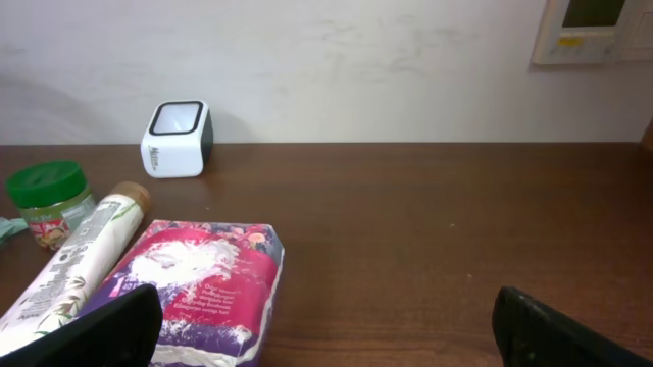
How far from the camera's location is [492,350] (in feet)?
0.854

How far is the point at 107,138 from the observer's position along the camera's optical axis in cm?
64.0

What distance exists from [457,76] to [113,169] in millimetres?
601

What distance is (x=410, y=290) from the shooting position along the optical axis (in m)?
0.315

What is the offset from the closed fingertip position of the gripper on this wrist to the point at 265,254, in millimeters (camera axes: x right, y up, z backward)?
(-50, -27, -191)

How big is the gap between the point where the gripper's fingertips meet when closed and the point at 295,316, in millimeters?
215

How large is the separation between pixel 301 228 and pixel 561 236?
305mm

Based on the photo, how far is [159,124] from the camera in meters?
0.518

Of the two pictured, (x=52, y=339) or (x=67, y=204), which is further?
(x=67, y=204)

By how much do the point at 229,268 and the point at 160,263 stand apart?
58 millimetres

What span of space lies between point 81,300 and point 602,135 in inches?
32.38

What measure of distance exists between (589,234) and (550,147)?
26.9 centimetres

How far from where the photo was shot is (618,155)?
0.567m

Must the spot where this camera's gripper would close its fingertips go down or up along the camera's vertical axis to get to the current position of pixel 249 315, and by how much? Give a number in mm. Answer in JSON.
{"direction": "down", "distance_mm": 59}

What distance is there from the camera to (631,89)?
1.869ft

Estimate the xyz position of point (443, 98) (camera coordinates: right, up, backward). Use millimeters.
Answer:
(212, 149, -585)

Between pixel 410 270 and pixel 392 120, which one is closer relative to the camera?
pixel 410 270

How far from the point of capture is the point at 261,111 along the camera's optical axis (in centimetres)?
60.6

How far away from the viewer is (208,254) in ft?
0.900

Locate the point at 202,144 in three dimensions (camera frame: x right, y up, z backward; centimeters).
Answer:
(-18.7, 5.9, -51.1)

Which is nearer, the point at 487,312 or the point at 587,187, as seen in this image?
the point at 487,312

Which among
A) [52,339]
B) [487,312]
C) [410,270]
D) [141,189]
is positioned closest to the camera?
[52,339]

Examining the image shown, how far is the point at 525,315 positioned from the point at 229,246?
0.243 meters

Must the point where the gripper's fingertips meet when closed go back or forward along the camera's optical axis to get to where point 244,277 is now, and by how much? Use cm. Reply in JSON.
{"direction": "forward", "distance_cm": 16.0}

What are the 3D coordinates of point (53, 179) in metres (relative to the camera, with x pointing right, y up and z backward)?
(-0.284, 0.003, -0.345)

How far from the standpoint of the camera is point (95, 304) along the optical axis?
0.238 m

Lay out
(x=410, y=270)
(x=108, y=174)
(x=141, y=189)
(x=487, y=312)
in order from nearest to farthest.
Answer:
(x=487, y=312) < (x=410, y=270) < (x=141, y=189) < (x=108, y=174)
